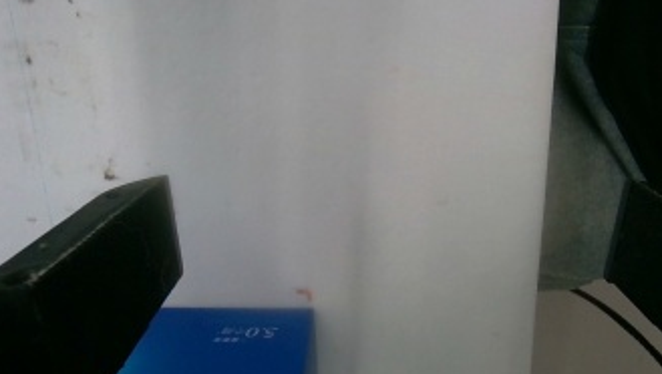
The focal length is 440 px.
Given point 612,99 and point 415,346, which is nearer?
point 415,346

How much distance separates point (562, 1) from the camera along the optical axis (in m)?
0.327

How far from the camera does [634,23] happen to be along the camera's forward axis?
293 millimetres

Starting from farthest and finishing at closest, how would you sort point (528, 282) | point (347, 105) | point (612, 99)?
point (612, 99), point (528, 282), point (347, 105)

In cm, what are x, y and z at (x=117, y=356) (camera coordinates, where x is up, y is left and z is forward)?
(-2.9, 3.6, 7.6)

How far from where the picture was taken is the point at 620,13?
0.301m

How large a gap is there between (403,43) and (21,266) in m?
0.214

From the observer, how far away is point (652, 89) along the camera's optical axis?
0.293 m

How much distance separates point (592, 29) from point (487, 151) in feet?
0.545

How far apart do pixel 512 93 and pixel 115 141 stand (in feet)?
0.754

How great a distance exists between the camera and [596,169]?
336 millimetres

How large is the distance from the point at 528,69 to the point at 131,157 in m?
0.233

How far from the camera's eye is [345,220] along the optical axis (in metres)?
0.264

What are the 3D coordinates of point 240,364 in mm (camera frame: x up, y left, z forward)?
(-90, 45, 224)

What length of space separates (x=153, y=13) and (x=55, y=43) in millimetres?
59

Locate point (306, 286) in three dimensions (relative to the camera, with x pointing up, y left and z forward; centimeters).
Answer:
(-6.2, 1.5, 27.5)

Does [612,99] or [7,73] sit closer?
[7,73]

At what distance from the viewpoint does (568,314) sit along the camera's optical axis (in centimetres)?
98.8

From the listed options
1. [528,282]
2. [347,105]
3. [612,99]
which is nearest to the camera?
[347,105]

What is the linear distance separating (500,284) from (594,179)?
139mm

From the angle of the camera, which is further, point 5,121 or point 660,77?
point 660,77

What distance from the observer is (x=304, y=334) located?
25.0 centimetres

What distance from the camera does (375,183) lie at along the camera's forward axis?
10.15 inches
